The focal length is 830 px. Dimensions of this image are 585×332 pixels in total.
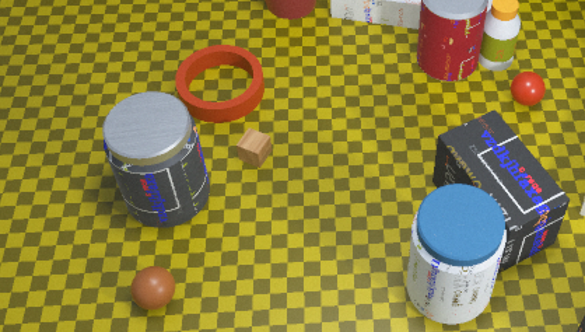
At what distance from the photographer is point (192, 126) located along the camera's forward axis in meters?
0.803

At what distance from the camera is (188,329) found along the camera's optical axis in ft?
2.622

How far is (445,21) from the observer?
87.0 cm

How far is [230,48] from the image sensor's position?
96.9 centimetres

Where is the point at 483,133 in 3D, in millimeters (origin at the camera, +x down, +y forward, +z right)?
(-31, 803, 188)

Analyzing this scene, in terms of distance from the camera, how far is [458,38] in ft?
2.912

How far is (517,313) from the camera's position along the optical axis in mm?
782

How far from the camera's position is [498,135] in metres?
0.801

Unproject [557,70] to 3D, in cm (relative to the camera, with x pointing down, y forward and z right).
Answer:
(-11.2, 95.2, 31.5)

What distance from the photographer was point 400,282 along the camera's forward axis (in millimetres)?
810

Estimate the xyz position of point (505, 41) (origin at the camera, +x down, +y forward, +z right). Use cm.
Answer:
(-14.1, 91.5, 24.2)

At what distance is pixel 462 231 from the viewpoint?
69.5cm
